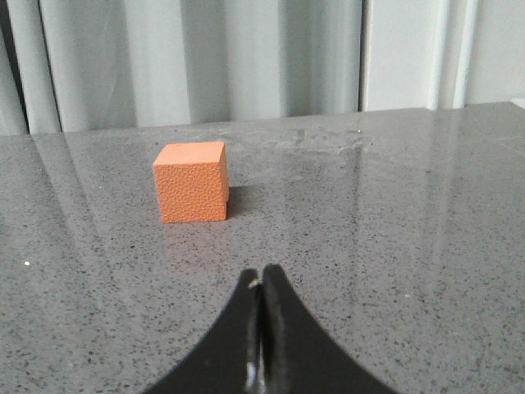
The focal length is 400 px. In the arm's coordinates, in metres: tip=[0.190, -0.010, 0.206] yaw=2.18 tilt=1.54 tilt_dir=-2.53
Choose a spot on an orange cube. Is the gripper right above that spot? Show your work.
Orange cube: at (190, 170)
Going straight down, the gripper lands: below the image
Gap right in the image ≈ -0.070 m
Gap up in the image ≈ 0.243 m
Image right, in the arm's axes = (cos(yaw), sin(yaw)) = (cos(2.18), sin(2.18)) = (-0.572, 0.820)
Image up, in the arm's axes = (-sin(yaw), cos(yaw)) = (-0.820, -0.572)
Move = gap right × image right + gap up × image up = -0.070 × (-0.572, 0.820) + 0.243 × (-0.820, -0.572) = (-0.159, -0.196) m
New position = tip + move = (0.190, -0.010) + (-0.159, -0.196) = (0.031, -0.206) m
Length of the move = √((-0.159)² + (-0.196)²) = 0.252 m
Lined up (within 0.02 m)? 0.252 ≥ 0.02, so no
